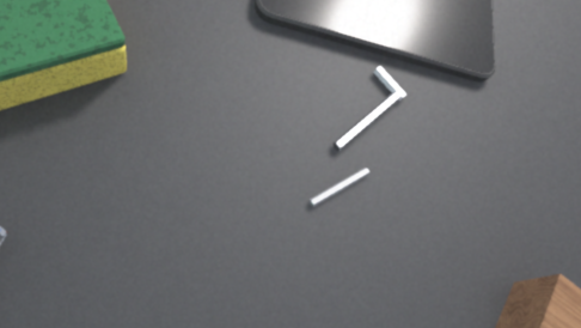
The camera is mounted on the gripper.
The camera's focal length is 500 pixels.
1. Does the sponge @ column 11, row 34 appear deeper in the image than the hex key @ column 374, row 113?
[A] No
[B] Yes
[A]
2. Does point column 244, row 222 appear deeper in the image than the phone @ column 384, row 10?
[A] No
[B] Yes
[A]
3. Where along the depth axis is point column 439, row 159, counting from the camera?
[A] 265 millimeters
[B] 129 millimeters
[A]
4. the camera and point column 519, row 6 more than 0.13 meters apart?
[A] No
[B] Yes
[B]
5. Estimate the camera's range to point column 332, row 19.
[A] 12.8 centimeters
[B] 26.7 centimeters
[B]
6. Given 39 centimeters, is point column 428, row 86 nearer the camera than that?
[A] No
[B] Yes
[B]
